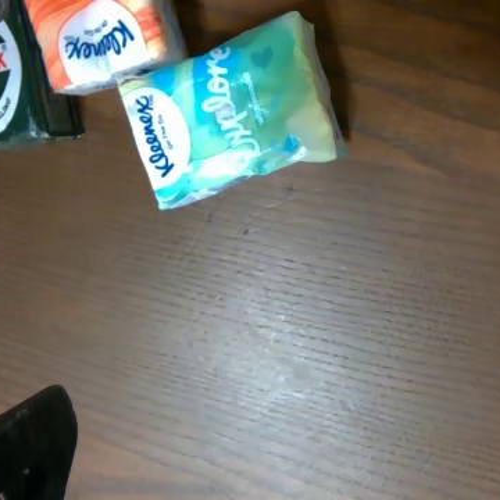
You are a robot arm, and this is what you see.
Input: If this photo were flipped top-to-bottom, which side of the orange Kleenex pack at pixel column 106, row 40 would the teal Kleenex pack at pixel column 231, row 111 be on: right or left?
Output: right
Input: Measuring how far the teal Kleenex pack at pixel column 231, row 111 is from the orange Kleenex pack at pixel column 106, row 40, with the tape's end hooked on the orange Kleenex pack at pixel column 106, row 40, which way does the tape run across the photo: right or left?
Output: right
